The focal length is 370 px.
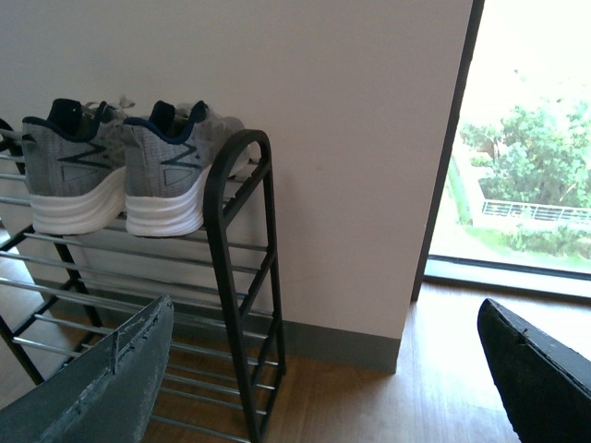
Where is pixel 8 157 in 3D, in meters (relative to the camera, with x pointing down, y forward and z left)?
(-0.086, 0.456, 0.360)

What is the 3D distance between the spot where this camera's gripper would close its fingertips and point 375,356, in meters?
0.78

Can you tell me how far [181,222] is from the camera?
38.5cm

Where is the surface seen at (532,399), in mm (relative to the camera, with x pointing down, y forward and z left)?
(38, 79, -51)

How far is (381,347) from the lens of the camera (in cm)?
78.5

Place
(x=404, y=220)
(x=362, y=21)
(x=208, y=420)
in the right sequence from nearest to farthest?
(x=362, y=21)
(x=404, y=220)
(x=208, y=420)

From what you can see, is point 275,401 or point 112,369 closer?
point 112,369

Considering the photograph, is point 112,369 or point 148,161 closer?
point 112,369

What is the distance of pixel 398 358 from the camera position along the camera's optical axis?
87.4cm

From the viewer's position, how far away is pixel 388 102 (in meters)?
0.50

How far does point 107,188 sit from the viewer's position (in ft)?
1.33

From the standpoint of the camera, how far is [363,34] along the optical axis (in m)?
0.46

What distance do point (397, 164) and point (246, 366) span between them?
1.202 feet

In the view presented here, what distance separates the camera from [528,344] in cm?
8.0

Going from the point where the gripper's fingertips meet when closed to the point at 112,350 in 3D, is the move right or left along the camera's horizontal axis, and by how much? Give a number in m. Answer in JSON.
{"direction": "left", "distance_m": 0.045}

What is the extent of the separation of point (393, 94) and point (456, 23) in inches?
4.21

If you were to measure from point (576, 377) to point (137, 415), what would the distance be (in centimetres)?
9.1

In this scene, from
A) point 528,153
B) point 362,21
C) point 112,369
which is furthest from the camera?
point 528,153

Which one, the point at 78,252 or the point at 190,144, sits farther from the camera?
the point at 78,252

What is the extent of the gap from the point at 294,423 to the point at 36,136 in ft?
2.18

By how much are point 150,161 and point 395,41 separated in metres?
0.33

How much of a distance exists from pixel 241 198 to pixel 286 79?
0.20 metres

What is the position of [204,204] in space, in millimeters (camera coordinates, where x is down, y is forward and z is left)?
(-20, 348, 86)

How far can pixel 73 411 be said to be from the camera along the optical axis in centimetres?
6.1

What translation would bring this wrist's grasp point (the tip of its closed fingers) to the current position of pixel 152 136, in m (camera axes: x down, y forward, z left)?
(-0.109, 0.251, 0.145)

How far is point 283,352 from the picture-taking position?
0.80m

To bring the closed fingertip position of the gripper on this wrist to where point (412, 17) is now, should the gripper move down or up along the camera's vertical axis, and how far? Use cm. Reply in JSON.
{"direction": "up", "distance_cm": 27.7}
